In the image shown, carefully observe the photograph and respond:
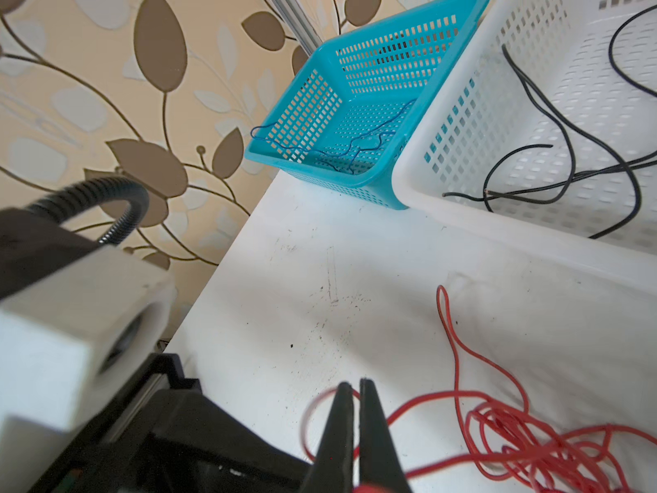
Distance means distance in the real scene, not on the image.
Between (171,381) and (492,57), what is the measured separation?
34.6cm

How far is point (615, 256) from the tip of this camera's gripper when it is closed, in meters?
0.135

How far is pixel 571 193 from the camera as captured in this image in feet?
0.739

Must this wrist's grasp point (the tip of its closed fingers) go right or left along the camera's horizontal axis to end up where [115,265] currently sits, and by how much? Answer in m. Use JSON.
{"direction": "left", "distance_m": 0.065}

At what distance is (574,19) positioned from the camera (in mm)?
279

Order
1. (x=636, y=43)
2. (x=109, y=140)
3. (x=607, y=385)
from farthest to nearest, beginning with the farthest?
(x=109, y=140), (x=636, y=43), (x=607, y=385)

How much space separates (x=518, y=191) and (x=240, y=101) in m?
0.584

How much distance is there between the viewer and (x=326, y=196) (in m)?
0.475

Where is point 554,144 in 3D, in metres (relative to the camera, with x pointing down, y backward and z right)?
(-0.096, -0.252, 0.227)

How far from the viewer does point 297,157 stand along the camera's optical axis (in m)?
0.549

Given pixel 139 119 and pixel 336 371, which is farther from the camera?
pixel 139 119

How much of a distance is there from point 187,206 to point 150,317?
59.0 centimetres

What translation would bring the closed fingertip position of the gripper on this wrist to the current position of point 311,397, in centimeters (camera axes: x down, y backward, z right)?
(11.1, -22.2, -2.6)

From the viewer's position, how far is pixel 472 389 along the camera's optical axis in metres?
0.220

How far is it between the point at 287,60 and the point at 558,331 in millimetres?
718

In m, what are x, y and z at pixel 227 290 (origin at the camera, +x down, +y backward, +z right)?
(0.076, -0.542, -0.186)

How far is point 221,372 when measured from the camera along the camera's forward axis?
0.441 m

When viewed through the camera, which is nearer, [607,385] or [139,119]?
[607,385]

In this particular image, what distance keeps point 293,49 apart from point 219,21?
0.553 ft

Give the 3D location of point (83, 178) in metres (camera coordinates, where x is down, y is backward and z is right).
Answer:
(-0.110, -0.511, -0.413)

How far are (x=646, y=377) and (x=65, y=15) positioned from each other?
0.779 m

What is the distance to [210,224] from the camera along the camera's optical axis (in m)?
0.650

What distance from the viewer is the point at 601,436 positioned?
0.530 ft

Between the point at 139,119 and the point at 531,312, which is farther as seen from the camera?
the point at 139,119

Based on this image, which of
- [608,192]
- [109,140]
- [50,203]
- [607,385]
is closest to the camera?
[50,203]

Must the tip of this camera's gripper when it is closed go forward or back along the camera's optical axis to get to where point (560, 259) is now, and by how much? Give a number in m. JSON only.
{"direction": "forward", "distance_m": 0.038}

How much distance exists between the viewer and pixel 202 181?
61.9cm
